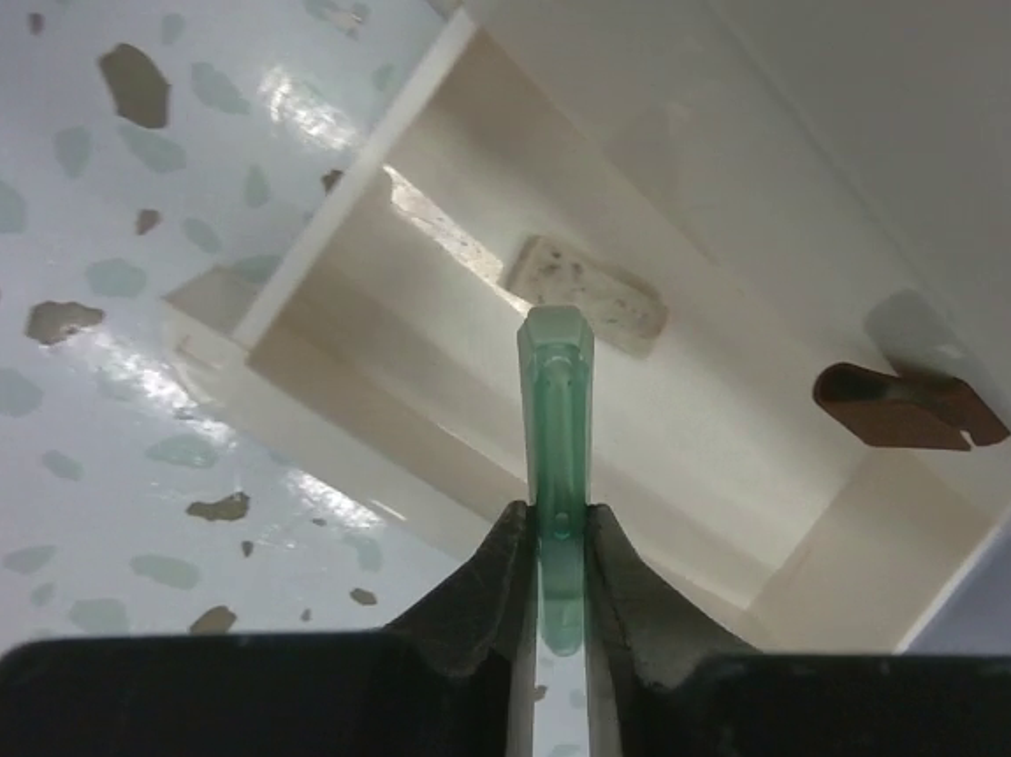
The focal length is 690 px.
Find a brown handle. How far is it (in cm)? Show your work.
Position in the image: (909, 404)
Edge pixels: (817, 403), (994, 413)
Apparent span = sqrt((994 - 817)**2 + (413 - 403)**2) = 177 px
Actual span ~ 3.6 cm
Depth = focal length * actual span / apparent span = 690 * 3.6 / 177 = 14.0 cm
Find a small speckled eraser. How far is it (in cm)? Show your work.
Position in the image: (584, 288)
Edge pixels: (518, 256), (661, 331)
Apparent span = sqrt((661 - 518)**2 + (331 - 256)**2) = 161 px
Actual span ~ 5.5 cm
Depth = focal length * actual span / apparent span = 690 * 5.5 / 161 = 23.6 cm
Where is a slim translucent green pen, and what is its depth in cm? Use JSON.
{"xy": [554, 387], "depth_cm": 12.4}
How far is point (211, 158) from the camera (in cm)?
20.0
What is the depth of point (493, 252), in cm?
23.4
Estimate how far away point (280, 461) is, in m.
0.234
